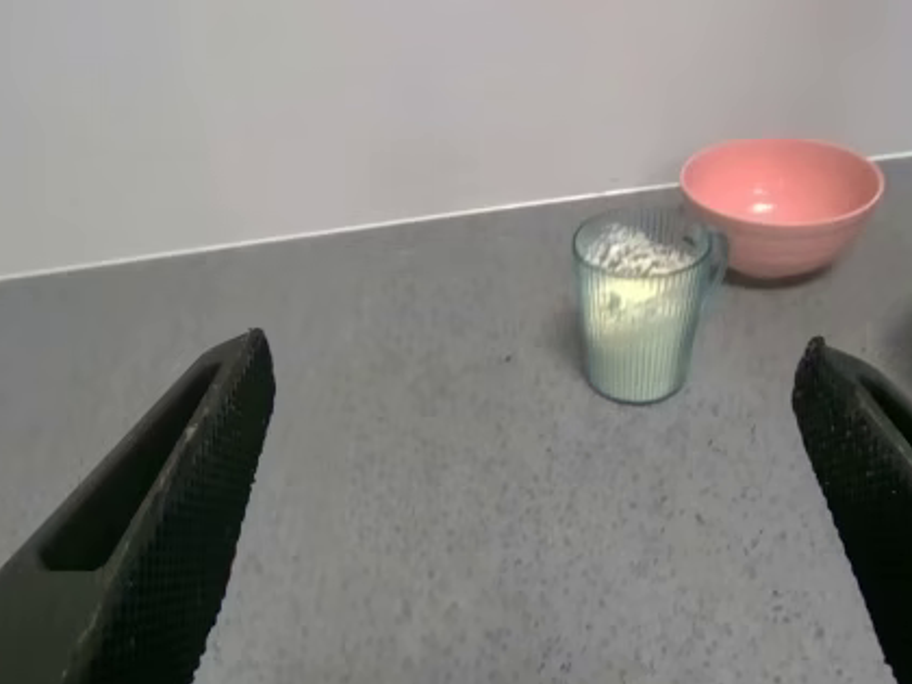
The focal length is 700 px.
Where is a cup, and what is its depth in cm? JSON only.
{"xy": [641, 305], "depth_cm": 41.4}
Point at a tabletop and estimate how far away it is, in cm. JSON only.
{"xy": [441, 500], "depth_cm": 43.6}
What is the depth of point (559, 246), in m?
0.641
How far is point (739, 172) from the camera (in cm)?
58.3
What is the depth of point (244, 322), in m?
0.609
